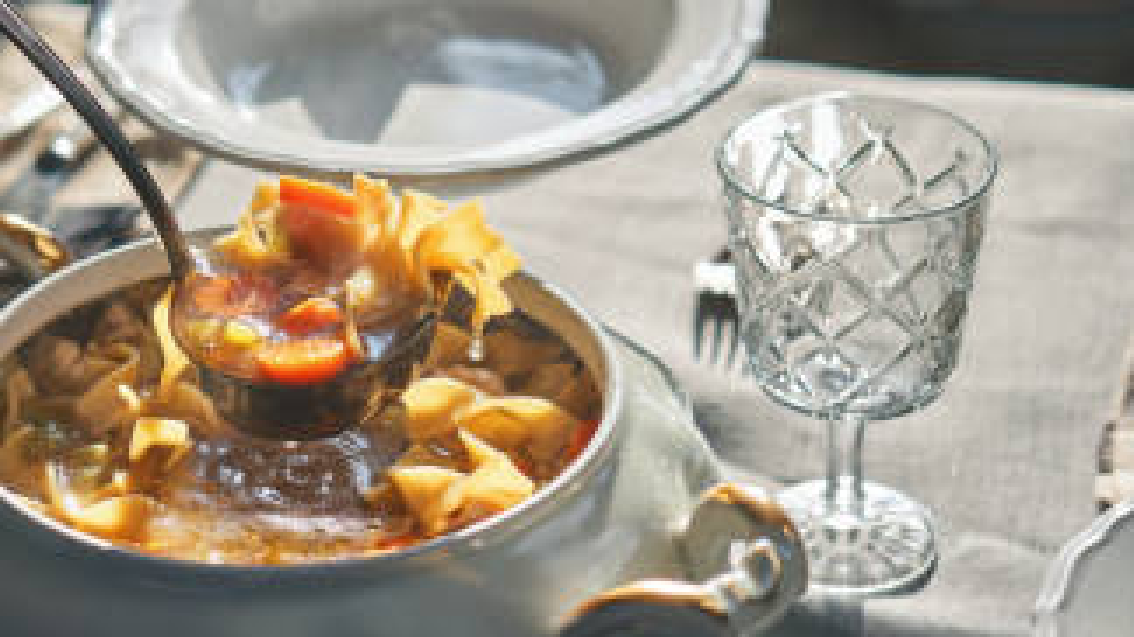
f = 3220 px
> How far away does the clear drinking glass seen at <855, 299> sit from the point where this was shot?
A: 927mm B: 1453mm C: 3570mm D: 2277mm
A
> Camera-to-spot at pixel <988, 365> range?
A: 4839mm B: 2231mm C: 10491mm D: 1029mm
D
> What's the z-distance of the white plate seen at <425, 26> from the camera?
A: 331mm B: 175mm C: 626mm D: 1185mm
D
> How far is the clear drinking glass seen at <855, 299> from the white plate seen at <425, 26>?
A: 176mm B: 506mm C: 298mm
C
